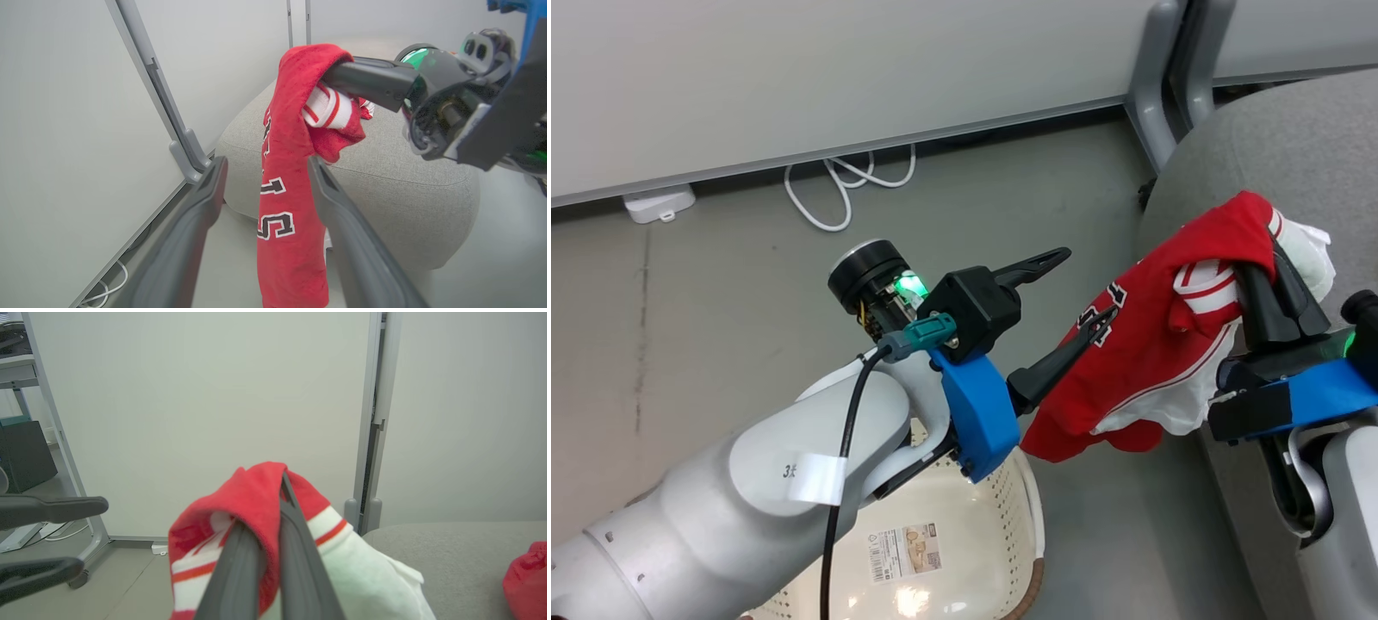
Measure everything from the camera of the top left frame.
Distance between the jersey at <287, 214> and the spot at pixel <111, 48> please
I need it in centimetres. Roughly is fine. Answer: approx. 61 centimetres
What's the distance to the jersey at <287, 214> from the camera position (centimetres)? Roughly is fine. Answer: approx. 16 centimetres
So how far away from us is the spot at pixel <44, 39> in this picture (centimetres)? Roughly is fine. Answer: approx. 38 centimetres
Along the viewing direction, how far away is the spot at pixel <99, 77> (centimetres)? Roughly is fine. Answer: approx. 49 centimetres
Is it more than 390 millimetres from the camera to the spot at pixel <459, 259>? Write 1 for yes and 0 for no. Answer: 1
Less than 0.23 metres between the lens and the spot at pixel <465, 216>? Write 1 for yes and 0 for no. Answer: 0
